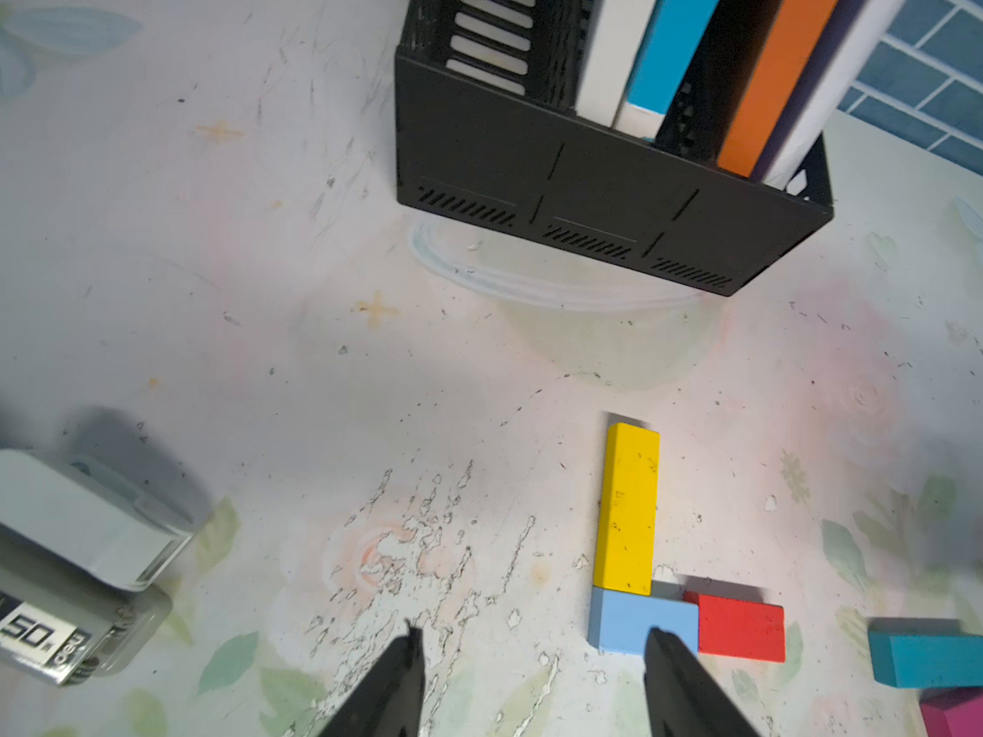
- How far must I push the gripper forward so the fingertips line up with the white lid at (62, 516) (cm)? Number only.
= 6.0
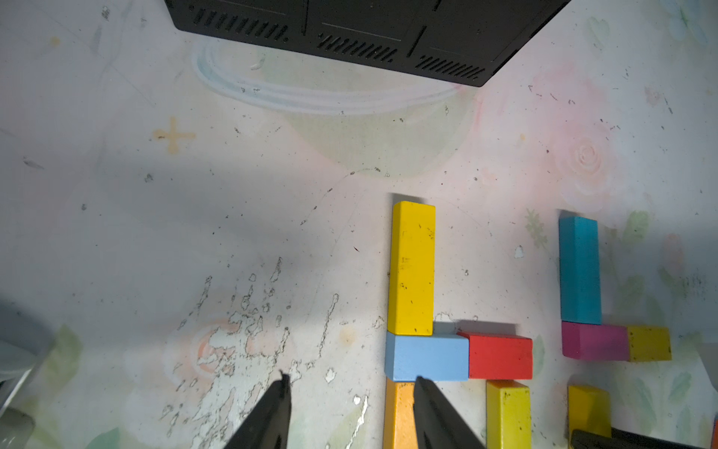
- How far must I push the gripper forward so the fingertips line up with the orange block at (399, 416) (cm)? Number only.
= 3.7
